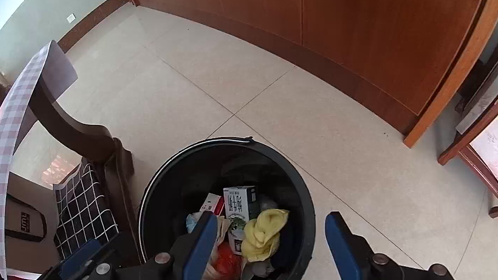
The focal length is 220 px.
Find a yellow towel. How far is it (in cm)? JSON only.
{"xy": [260, 243], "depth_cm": 31.1}
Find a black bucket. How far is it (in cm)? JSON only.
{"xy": [211, 165], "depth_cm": 33.9}
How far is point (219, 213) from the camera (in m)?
0.369
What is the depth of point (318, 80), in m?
0.645
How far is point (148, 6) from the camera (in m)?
1.172
